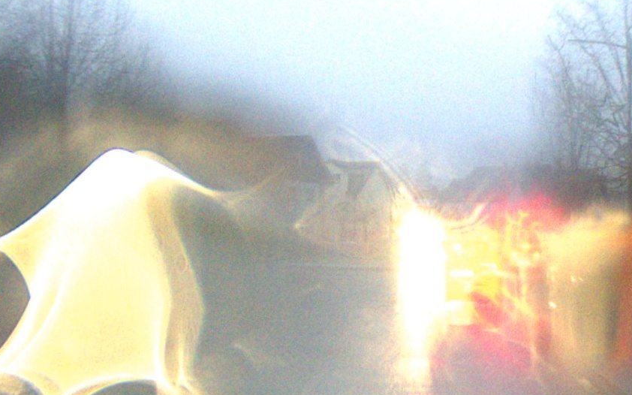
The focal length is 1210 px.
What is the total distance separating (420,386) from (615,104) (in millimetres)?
6970

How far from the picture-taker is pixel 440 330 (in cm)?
2632

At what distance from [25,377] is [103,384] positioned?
60cm

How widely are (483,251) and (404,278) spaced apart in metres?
1.84

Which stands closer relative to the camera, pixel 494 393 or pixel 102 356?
pixel 102 356

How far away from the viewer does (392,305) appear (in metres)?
26.4

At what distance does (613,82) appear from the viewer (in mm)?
17696

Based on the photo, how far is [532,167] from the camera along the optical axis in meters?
28.6

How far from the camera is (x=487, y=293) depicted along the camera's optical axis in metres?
26.3

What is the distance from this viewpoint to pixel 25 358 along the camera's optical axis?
392 inches

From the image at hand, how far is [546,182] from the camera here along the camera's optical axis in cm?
2878

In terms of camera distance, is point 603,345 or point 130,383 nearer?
point 130,383

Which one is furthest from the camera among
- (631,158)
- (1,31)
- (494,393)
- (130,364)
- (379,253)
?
(379,253)

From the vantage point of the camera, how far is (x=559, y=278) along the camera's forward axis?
68.5 feet

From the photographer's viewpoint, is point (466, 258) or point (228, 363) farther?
point (466, 258)

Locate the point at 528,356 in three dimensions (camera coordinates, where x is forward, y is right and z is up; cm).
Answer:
(1642, 292, -208)

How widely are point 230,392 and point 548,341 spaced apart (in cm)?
815

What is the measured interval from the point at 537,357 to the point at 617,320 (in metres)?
1.42

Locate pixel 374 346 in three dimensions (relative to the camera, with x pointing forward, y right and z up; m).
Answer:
(17.91, 0.88, -2.11)

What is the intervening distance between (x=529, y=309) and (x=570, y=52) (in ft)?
30.8

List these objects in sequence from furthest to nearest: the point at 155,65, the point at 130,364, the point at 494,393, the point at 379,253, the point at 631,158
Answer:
1. the point at 379,253
2. the point at 155,65
3. the point at 631,158
4. the point at 494,393
5. the point at 130,364

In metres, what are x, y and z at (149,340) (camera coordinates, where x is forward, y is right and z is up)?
(10.28, -1.38, -1.14)

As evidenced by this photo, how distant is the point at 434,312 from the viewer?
26306 mm
